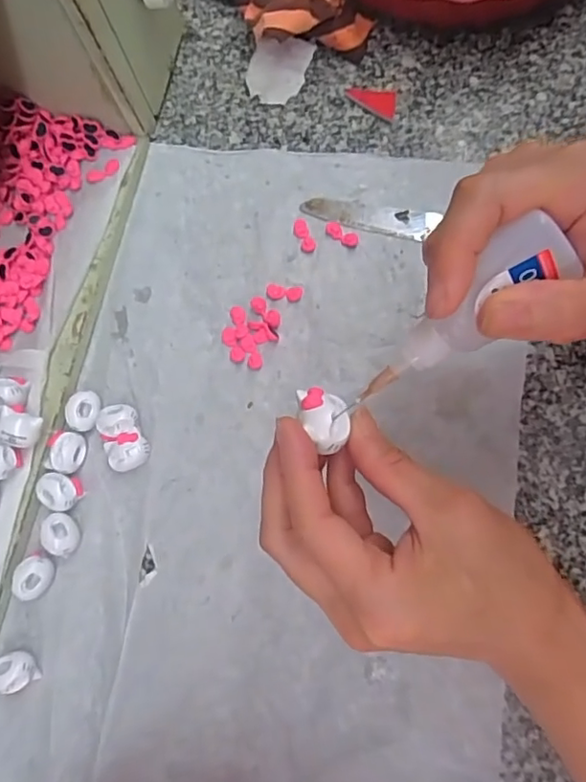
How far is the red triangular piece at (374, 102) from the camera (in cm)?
41.1
